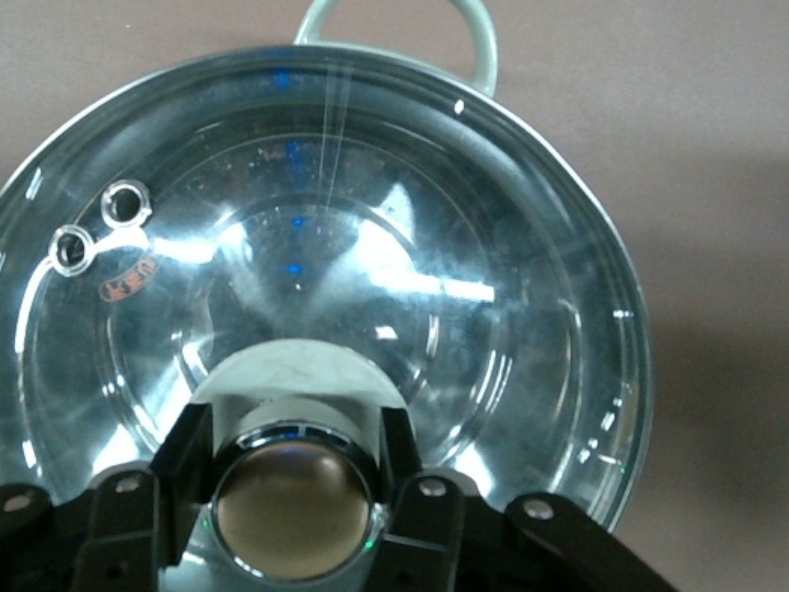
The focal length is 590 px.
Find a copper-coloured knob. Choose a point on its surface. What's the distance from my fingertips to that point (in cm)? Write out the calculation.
Where the fingertips would meet: at (294, 457), depth ≈ 16.4 cm
Copper-coloured knob: at (295, 502), depth ≈ 13.8 cm
Forward = object depth - fingertip depth = 13.8 - 16.4 = -2.6 cm
Right of the fingertips ≈ 0.2 cm
Down from the fingertips ≈ 0.1 cm
Distance = √(forward² + right² + down²) = √((-2.6)² + 0.2² + 0.1²) = 2.6 cm
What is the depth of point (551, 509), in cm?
10.6
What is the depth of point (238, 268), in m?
0.219
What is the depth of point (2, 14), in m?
0.304
